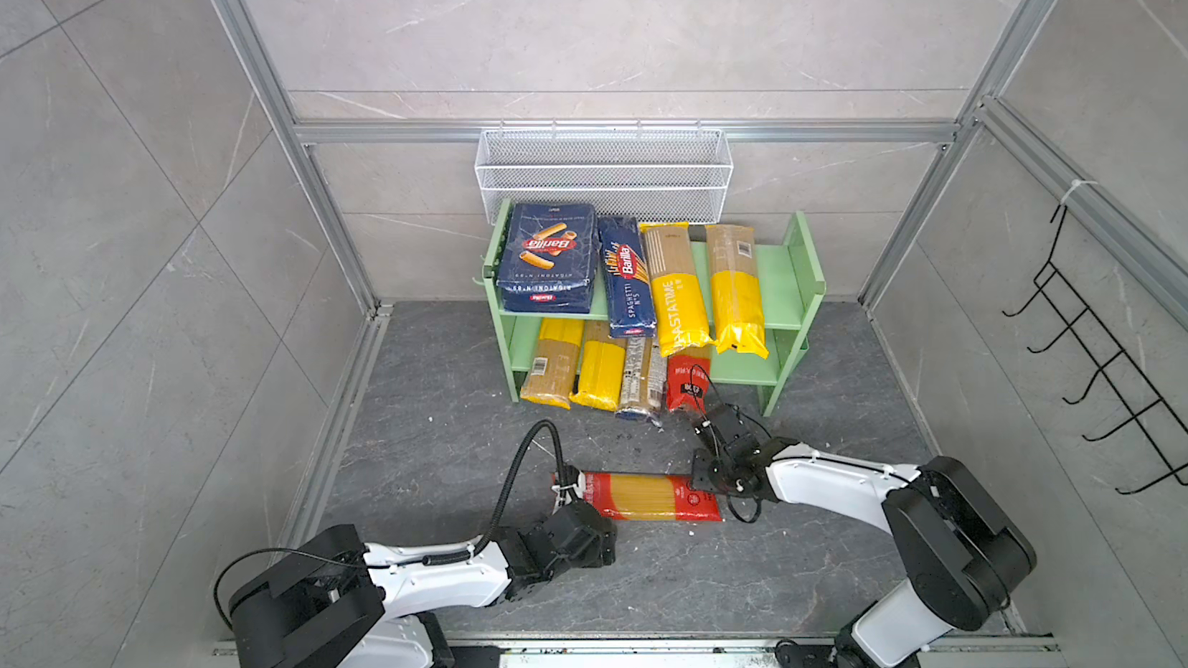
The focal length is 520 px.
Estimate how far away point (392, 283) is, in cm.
121.2
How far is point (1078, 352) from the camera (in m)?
0.730
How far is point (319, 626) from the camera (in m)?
0.427
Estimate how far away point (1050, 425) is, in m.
0.796
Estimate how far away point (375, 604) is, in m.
0.441
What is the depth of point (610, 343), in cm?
94.8
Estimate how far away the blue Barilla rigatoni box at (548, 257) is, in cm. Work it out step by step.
Endpoints: (498, 257), (597, 257)
Real size ≈ 15.4 cm
Apparent size = 597 - 498 = 99 px
Distance from the camera = focal length · real size / apparent size = 520 · 15.4 / 99 = 80.9 cm
